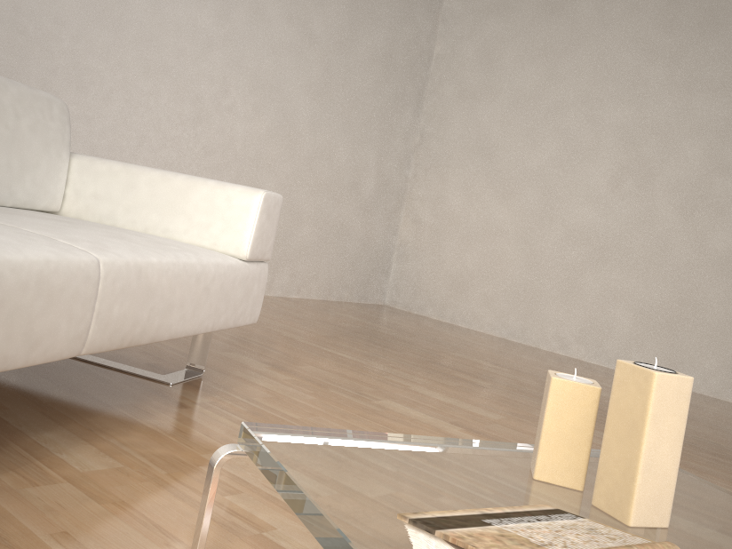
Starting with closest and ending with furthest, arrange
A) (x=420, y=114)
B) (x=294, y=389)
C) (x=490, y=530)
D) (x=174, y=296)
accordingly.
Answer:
(x=490, y=530) < (x=174, y=296) < (x=294, y=389) < (x=420, y=114)

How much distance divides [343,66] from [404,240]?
1.40 meters

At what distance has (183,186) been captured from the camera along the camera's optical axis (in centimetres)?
220

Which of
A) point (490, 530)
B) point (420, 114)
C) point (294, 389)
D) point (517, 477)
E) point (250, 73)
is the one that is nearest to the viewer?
point (490, 530)

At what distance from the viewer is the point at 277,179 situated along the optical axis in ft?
15.4

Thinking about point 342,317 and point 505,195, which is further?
point 505,195

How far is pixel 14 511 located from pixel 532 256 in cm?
415

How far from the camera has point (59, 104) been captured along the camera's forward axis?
2.26 metres

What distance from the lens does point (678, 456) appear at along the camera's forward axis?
0.98m

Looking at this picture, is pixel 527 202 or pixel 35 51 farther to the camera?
pixel 527 202

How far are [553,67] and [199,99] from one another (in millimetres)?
2365

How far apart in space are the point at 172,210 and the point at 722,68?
3.53 m

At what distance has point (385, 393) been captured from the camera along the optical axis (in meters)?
2.68

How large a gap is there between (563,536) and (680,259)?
160 inches

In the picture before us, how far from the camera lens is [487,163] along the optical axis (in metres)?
5.29

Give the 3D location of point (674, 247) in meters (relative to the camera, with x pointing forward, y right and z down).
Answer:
(4.49, 1.77, -0.16)

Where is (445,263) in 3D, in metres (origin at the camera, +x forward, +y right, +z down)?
(5.45, 0.55, -0.08)

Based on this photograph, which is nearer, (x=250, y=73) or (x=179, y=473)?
(x=179, y=473)

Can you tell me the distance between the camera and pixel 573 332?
4.84 meters

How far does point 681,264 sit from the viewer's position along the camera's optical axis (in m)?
4.46

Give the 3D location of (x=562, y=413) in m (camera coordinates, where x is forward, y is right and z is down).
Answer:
(1.06, 0.26, 0.18)

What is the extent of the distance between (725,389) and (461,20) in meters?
2.99

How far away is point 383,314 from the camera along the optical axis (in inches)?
199
